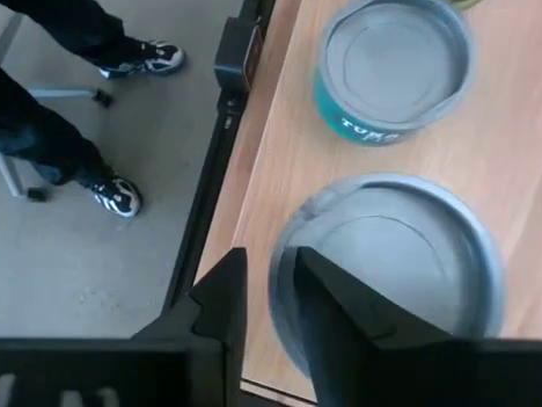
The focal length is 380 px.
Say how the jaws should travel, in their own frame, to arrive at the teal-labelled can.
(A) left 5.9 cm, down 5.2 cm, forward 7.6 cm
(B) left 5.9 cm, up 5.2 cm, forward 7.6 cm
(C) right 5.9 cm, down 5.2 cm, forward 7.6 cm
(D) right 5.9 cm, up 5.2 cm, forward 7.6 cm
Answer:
D
